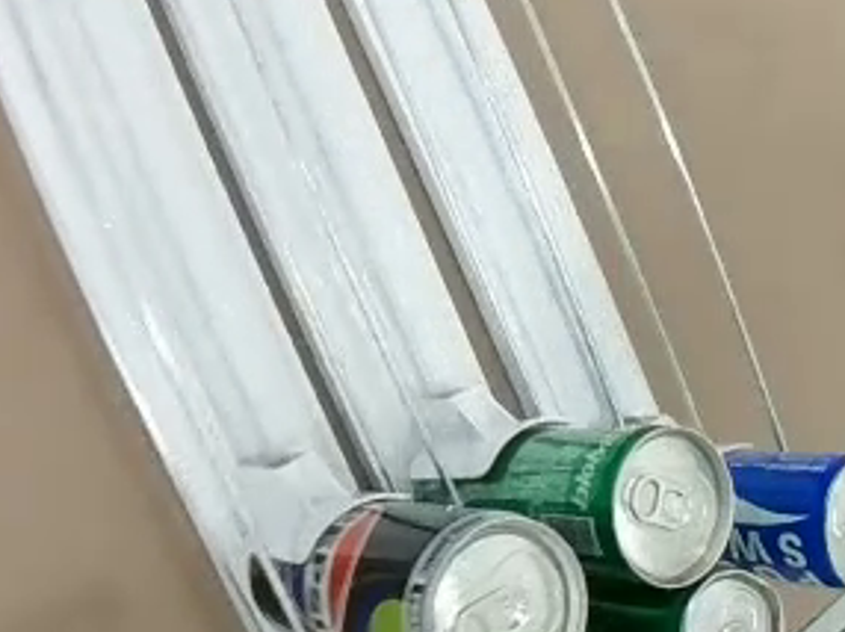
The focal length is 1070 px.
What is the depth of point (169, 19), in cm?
37.8
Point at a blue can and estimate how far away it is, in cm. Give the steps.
Pixel: (816, 515)
Edge pixels: (811, 582), (817, 455)
Span in the image = sqrt((817 - 811)^2 + (582 - 455)^2) = 127 px
Real span: about 4.8 cm
Depth = focal length * real span / span in the image = 1070 * 4.8 / 127 = 40.4 cm
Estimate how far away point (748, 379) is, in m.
0.551
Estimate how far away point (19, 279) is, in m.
0.353
